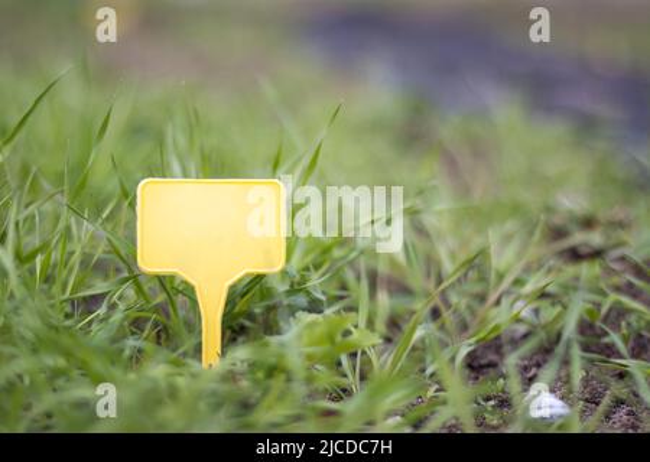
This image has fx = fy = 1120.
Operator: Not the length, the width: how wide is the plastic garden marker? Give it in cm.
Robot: 5.8
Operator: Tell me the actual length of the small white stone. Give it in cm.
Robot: 1.7
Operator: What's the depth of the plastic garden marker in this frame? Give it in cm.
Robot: 45.0
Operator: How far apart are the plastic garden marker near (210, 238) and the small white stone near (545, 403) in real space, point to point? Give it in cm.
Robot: 14.9
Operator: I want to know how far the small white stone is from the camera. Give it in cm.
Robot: 44.8
